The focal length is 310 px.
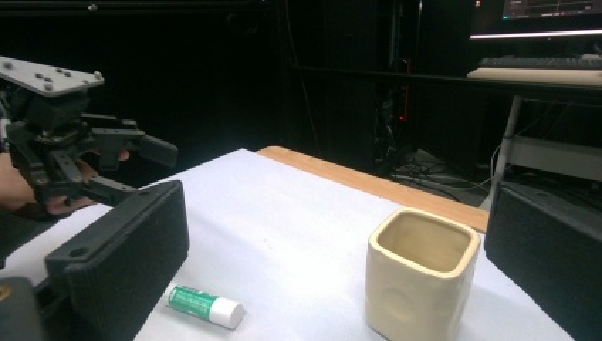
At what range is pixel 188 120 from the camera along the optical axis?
1235mm

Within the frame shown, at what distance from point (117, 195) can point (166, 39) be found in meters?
1.043

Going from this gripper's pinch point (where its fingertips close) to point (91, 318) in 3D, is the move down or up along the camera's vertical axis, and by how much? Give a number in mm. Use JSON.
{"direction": "down", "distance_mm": 21}

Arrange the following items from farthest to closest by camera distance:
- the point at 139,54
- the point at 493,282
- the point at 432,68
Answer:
the point at 432,68 → the point at 139,54 → the point at 493,282

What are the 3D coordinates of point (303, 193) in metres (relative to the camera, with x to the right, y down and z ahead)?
(0.003, 0.043, 0.567)

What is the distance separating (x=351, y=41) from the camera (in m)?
1.475

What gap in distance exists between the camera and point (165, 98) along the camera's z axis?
1151 mm

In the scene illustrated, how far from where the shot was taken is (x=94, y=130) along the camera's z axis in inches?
12.14

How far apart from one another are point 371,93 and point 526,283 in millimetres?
1604

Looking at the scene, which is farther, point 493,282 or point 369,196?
point 369,196

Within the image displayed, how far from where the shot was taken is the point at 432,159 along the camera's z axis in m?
2.198

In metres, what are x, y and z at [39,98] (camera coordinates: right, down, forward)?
(-0.215, -0.059, 0.251)

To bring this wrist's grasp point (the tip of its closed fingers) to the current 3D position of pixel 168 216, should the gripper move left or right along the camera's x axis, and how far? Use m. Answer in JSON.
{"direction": "left", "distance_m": 0.045}

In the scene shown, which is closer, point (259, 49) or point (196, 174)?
point (196, 174)

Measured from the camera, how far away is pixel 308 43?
1467mm

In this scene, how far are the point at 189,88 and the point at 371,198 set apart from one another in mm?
954

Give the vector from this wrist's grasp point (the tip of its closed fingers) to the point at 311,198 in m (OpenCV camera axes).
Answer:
(0.009, 0.043, 0.440)

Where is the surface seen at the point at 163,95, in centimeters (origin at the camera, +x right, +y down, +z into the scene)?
(-51.2, -27.7, 114.5)

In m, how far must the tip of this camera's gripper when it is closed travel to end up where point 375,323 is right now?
0.240

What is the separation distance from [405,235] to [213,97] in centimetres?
115.0

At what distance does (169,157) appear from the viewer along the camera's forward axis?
34.1 cm

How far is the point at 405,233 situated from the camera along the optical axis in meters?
0.322

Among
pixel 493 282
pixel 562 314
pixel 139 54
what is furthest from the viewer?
pixel 139 54

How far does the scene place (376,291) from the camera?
0.904 feet

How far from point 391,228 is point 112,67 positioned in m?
1.067

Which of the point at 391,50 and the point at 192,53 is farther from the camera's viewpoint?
the point at 391,50

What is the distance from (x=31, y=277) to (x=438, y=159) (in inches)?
88.19
